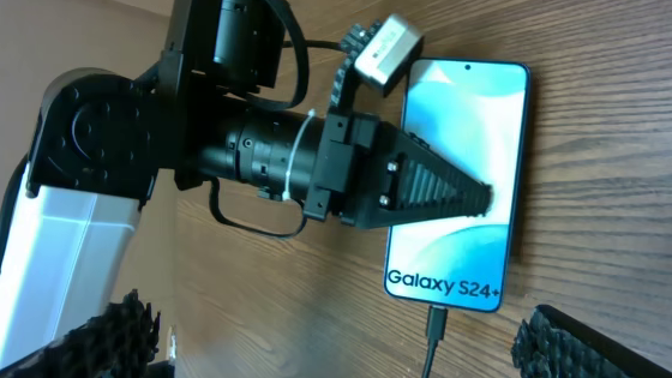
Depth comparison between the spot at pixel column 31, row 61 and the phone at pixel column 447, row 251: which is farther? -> The spot at pixel column 31, row 61
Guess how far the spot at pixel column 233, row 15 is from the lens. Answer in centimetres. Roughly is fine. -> About 23 centimetres
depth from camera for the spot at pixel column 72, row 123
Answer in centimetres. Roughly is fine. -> About 20 centimetres
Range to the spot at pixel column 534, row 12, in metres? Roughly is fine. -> About 0.25 metres
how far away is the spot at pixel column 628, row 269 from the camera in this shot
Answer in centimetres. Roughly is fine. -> About 21 centimetres
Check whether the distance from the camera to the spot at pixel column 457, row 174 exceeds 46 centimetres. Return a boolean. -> False
